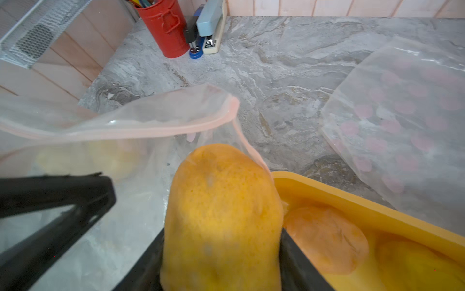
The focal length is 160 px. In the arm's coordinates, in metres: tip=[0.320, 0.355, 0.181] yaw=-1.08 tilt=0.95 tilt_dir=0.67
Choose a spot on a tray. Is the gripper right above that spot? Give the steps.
Tray: at (352, 204)
Going straight down, the gripper lands at: (224, 236)
Offset right in the image ≈ 0.113 m
Offset up in the image ≈ 0.026 m
Image right, in the arm's axes = (cos(yaw), sin(yaw)) = (cos(-1.08), sin(-1.08)) = (0.471, -0.882)
Image up, in the arm's axes = (-sin(yaw), cos(yaw)) = (0.882, 0.471)
Move = offset right · image right + offset up · image up = 0.113 · (0.471, -0.882) + 0.026 · (0.882, 0.471) = (0.076, -0.087) m
Target = tip + move = (0.320, 0.355) + (0.076, -0.087) = (0.396, 0.268) m
Distance to move = √(0.076² + (-0.087)²) = 0.116 m
Lined up (within 0.02 m)? 0.116 ≥ 0.02, so no
